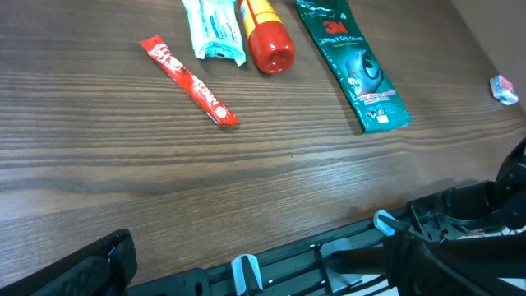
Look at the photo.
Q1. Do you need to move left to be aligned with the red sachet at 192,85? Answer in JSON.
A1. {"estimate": true}

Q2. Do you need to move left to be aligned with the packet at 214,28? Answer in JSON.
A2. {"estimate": true}

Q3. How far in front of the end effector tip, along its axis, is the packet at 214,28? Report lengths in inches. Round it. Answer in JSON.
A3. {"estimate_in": 13}

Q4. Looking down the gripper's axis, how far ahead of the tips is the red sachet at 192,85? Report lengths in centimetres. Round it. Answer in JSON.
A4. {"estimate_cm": 26}

